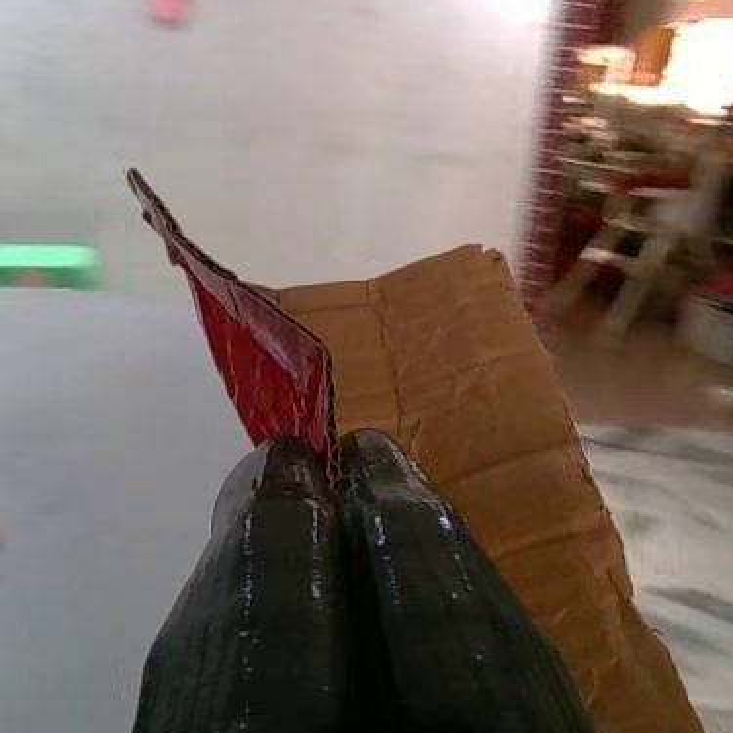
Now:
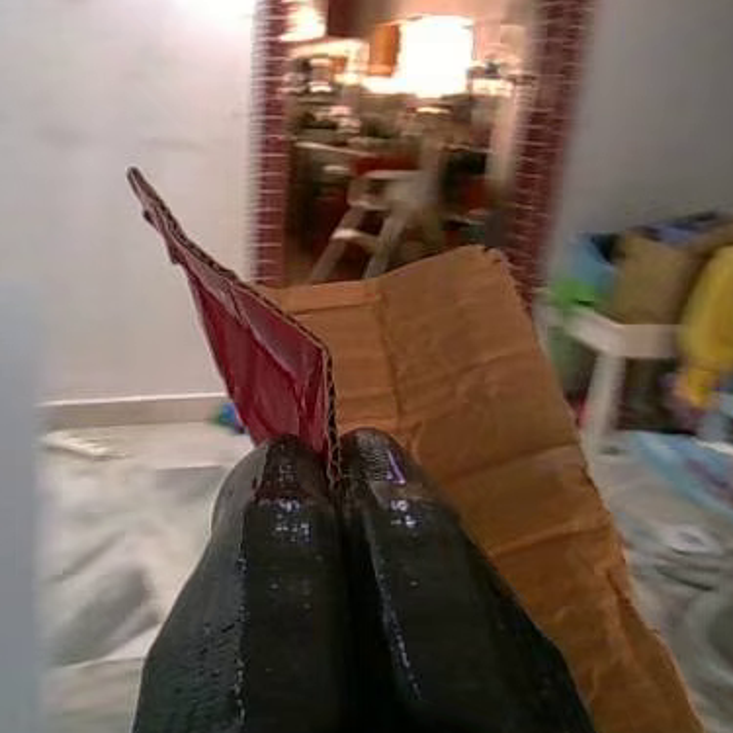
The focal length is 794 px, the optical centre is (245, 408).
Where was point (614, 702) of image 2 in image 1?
on the gripper
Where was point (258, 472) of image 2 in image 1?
on the gripper
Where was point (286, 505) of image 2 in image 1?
on the gripper
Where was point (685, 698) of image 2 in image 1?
on the gripper
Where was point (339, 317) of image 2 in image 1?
moved
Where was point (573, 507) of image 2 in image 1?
on the gripper
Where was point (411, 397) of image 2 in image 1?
moved
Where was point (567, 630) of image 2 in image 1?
on the gripper
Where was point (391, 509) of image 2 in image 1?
on the gripper
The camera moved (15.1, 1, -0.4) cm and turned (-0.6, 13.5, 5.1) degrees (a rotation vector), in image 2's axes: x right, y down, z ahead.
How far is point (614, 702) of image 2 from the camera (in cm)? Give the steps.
In image 1: it moves with the camera, so can't triangulate
Depth ≈ 10.5 cm
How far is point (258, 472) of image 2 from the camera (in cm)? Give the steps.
In image 1: it moves with the camera, so can't triangulate
Depth ≈ 8.4 cm
